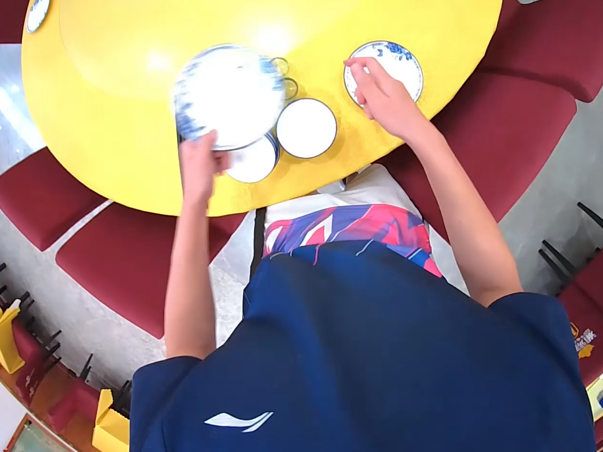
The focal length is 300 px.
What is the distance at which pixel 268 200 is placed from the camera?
0.70 meters

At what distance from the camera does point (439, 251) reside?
21.27 inches

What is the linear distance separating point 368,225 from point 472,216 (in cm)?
18.0

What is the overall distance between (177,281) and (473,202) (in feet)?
1.40

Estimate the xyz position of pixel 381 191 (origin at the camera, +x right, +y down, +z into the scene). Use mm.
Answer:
(174, -76, 629)

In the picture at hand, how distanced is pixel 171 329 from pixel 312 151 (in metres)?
0.40

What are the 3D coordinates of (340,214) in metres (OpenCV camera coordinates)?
(0.068, -0.021, 0.519)

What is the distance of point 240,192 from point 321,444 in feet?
1.99

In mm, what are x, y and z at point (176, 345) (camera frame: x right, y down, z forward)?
(-186, 172, 381)

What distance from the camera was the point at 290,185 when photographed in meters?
0.68

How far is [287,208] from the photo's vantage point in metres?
0.66

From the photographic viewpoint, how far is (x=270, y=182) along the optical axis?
674 mm

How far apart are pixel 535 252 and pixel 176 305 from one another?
1.92 m

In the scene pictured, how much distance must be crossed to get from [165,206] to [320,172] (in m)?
0.46

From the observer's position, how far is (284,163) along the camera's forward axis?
0.65 meters

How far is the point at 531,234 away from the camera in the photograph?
135.5 centimetres

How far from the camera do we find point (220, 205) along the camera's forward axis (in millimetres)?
707

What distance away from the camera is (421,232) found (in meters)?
0.49
